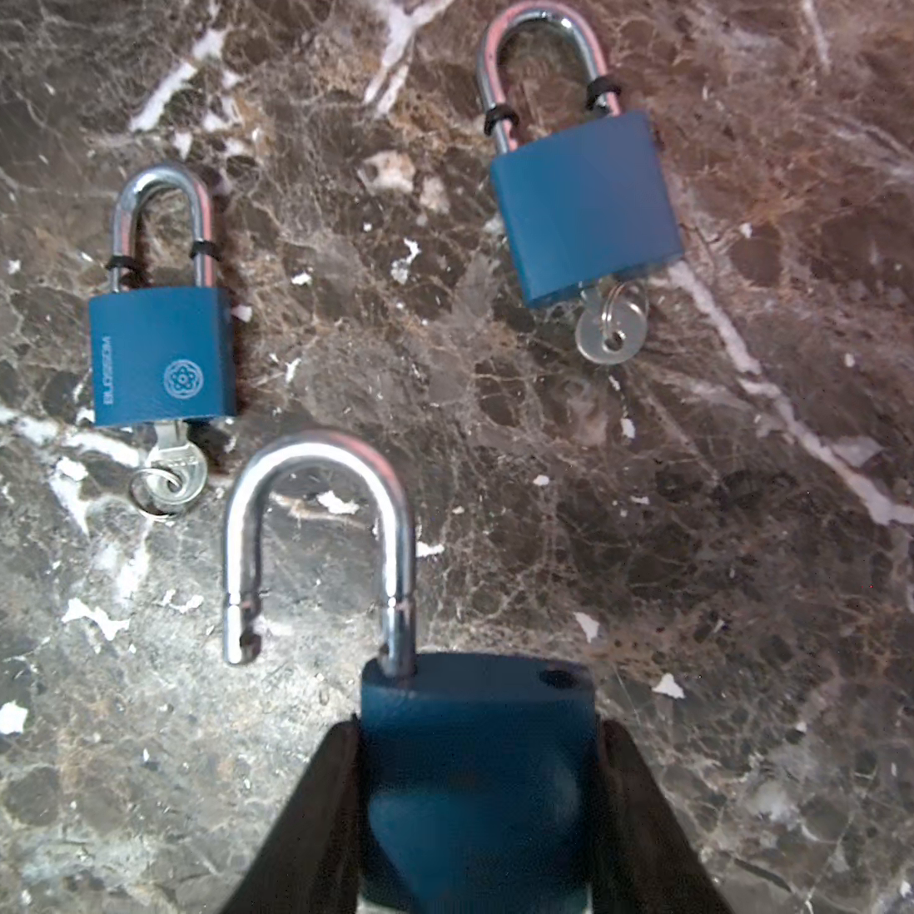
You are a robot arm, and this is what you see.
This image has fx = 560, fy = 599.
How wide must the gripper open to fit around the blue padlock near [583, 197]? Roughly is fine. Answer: 4 centimetres
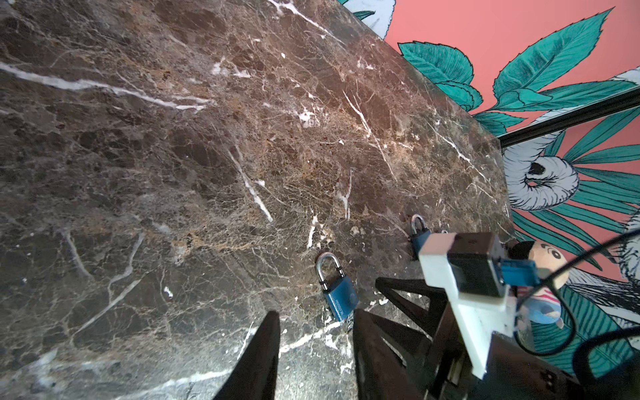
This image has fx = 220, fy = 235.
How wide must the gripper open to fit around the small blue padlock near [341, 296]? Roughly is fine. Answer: 4 centimetres
